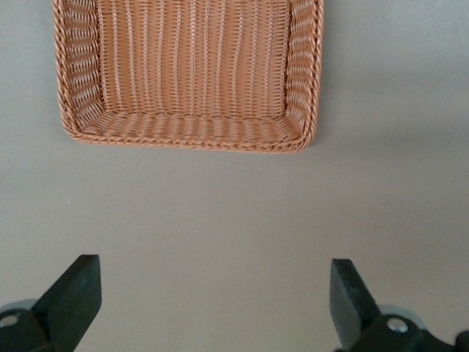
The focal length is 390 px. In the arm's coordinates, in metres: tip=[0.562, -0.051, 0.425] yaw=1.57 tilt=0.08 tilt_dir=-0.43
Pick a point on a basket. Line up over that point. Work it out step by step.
Basket: at (184, 51)
Where the gripper would land: (243, 128)
Offset right in the image ≈ -0.084 m
Offset up in the image ≈ 0.112 m
Image right, in the arm's axes = (cos(yaw), sin(yaw)) = (cos(1.57), sin(1.57)) = (0.001, 1.000)
Image up, in the arm's axes = (-sin(yaw), cos(yaw)) = (-1.000, 0.001)
Move = offset right × image right + offset up × image up = -0.084 × (0.001, 1.000) + 0.112 × (-1.000, 0.001) = (-0.112, -0.084) m
Goal = tip + move = (0.562, -0.051) + (-0.112, -0.084) = (0.450, -0.135) m
Length of the move = √((-0.112)² + (-0.084)²) = 0.140 m
Lined up before moving (within 0.02 m)? 0.140 ≥ 0.02, so no
